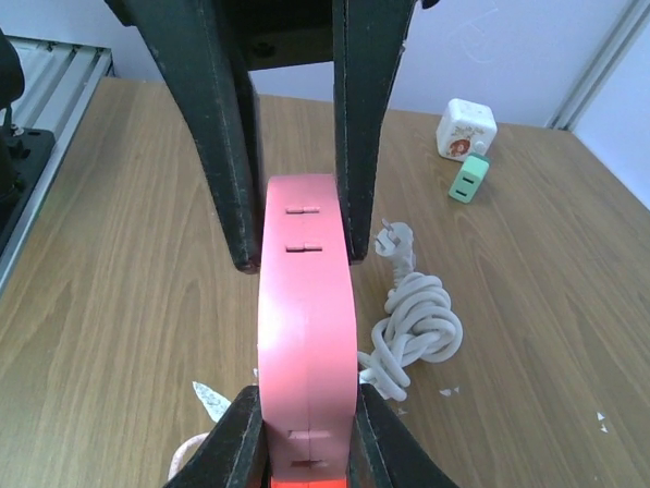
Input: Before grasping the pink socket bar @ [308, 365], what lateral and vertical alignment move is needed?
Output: Left by 0.0cm; up by 2.5cm.
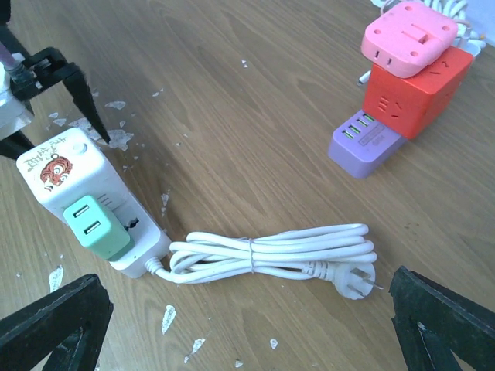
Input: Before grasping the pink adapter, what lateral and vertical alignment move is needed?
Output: Right by 13.0cm; up by 7.4cm.
